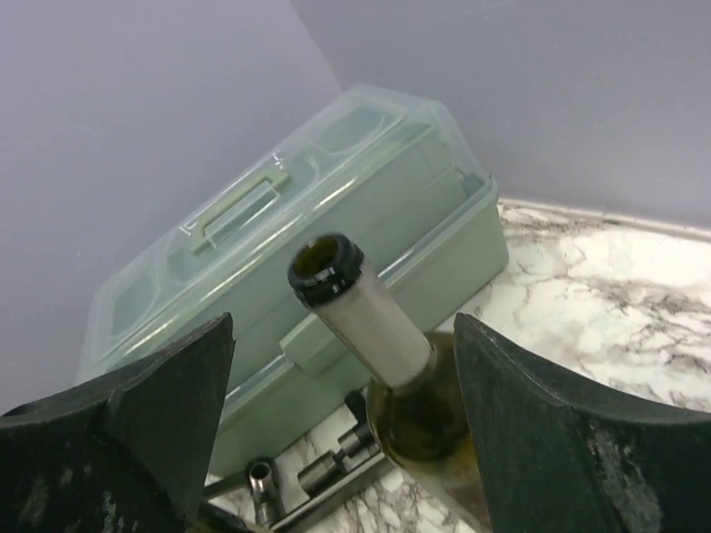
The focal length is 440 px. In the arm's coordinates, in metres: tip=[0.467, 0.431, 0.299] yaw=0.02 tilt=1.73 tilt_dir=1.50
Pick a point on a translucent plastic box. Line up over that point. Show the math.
Translucent plastic box: at (381, 169)
Going straight down, the gripper lands at: (425, 429)
Error right in the image: about -0.006 m
Error up in the image: about 0.248 m
Image right, in the arm's axes = (cos(yaw), sin(yaw)) = (cos(0.02), sin(0.02)) = (1.000, 0.020)
Image up, in the arm's axes = (-sin(yaw), cos(yaw)) = (-0.020, 1.000)
Move = error right * image right + error up * image up = -0.006 * (1.000, 0.020) + 0.248 * (-0.020, 1.000) = (-0.011, 0.248) m
New position = tip + move = (0.467, 0.431) + (-0.011, 0.248) = (0.456, 0.679) m
Length of the move = sqrt((-0.011)^2 + 0.248^2) = 0.248 m
Lined up before moving (within 0.02 m)? 0.248 >= 0.02, so no
